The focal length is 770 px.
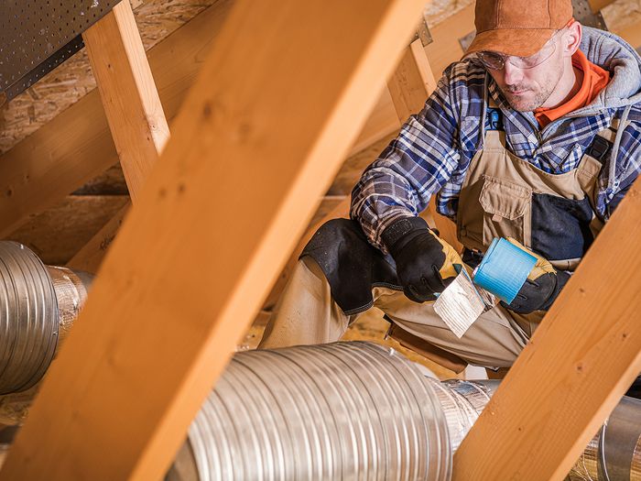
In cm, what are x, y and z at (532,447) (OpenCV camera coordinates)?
(33, 32, 120)

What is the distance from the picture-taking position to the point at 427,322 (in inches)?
75.6

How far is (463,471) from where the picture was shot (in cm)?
129

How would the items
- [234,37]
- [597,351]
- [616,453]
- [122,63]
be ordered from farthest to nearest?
1. [122,63]
2. [616,453]
3. [597,351]
4. [234,37]

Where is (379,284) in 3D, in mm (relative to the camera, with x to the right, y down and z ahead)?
(142, 106, 1852)

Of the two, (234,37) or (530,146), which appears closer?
(234,37)

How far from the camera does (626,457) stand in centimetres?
136

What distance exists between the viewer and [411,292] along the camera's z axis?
170 centimetres

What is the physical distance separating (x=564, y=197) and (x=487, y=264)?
1.55 feet

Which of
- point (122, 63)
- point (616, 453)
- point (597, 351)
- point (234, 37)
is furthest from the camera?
point (122, 63)

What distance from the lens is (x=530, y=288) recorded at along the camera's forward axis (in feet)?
5.47

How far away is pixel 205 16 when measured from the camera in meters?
2.42

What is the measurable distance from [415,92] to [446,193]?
42cm

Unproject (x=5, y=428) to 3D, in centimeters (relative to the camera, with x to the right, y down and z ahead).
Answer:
(-56, 34, 137)

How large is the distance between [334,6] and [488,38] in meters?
1.20

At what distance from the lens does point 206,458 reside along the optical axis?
1.01 meters

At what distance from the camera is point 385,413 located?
1.23 meters

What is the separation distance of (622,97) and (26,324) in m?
1.53

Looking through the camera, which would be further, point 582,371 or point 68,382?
point 582,371

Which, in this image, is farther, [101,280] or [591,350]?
[591,350]

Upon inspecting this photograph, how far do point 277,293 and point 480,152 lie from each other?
4.72 ft

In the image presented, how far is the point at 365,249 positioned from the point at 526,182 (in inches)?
17.3

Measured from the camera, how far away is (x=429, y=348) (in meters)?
2.04
